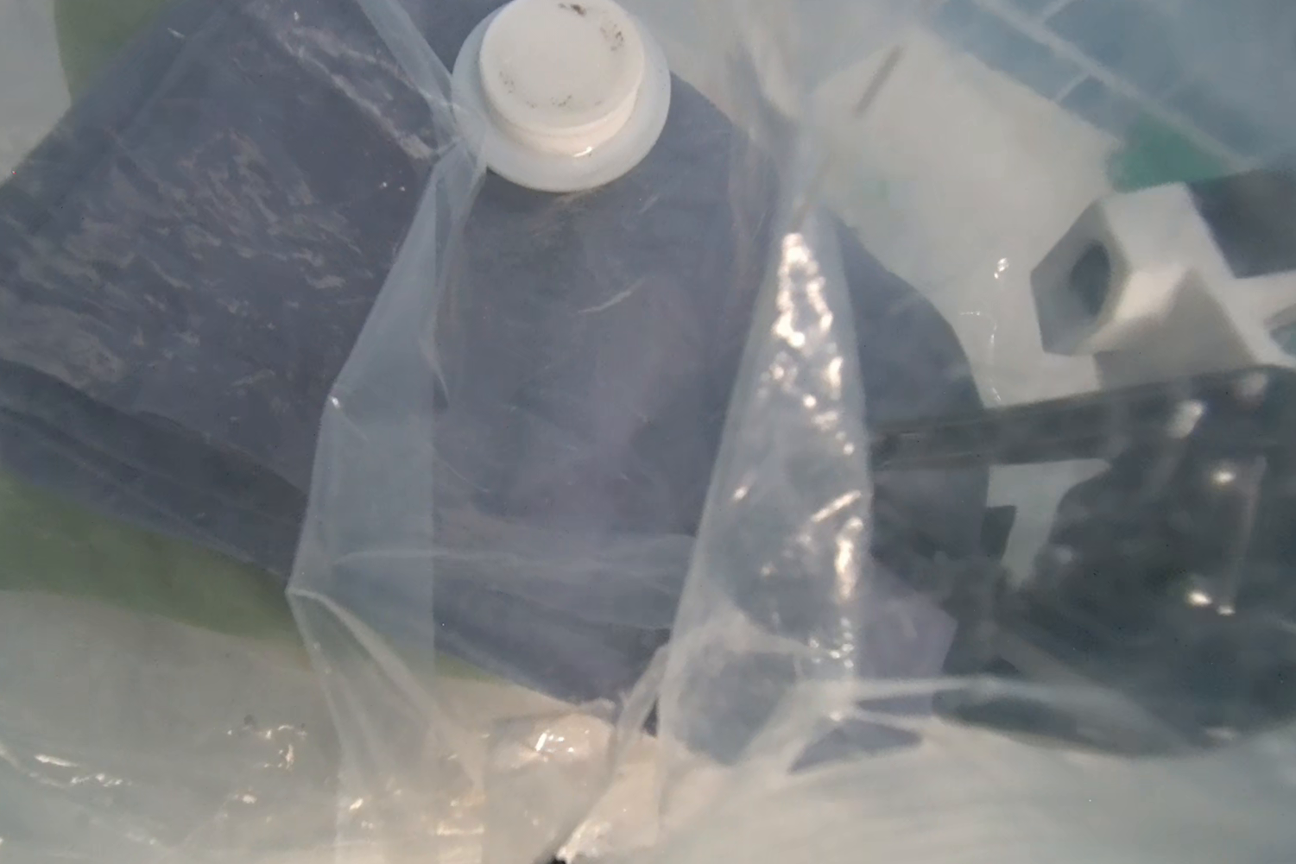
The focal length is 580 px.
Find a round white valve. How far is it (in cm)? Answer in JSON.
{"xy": [560, 68], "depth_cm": 16.1}
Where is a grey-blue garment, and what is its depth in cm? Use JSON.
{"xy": [140, 302], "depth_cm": 13.5}
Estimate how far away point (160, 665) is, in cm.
13.9
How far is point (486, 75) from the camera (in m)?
0.158
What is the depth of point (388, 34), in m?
0.165
